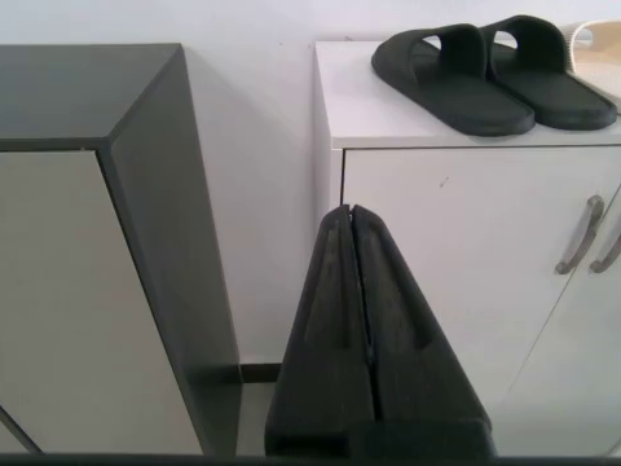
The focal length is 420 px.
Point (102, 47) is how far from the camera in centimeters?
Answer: 47.3 cm.
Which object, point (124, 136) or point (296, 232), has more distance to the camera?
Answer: Point (296, 232).
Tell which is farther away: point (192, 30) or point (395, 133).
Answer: Point (192, 30).
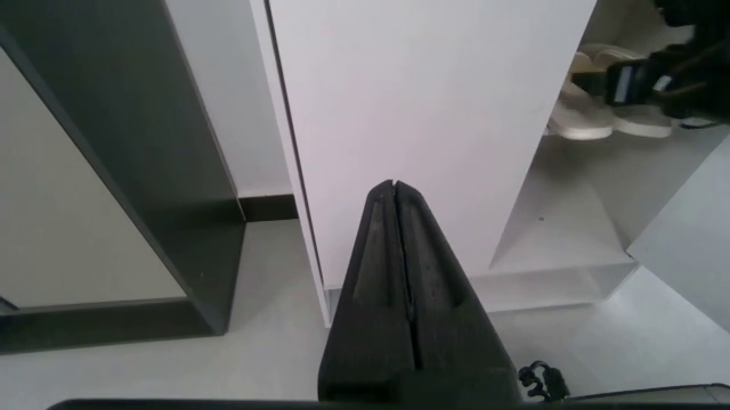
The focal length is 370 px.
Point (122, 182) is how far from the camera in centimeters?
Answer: 34.9 cm.
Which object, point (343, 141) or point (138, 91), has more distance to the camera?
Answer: Point (138, 91).
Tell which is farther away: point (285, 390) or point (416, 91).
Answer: Point (285, 390).
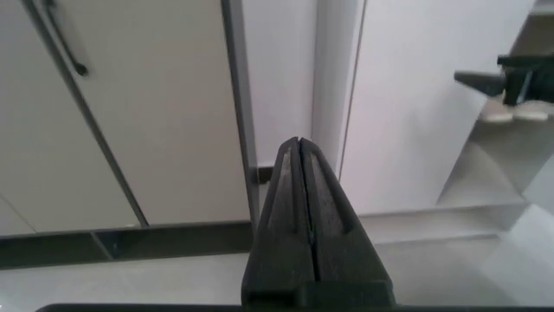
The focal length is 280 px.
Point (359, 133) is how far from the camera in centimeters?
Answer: 48.1 cm.
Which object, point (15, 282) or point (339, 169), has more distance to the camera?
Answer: Point (15, 282).
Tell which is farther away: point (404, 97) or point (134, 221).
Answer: Point (134, 221).
